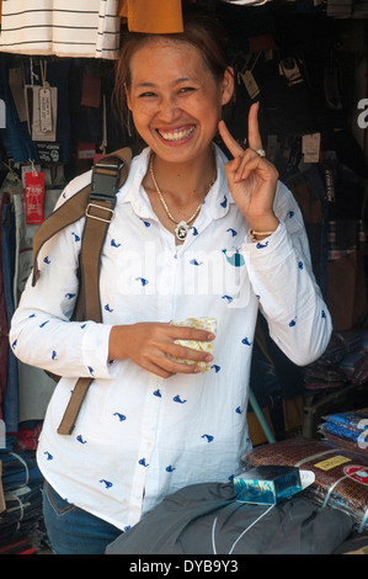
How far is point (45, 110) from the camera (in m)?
3.21
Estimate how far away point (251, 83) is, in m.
3.58
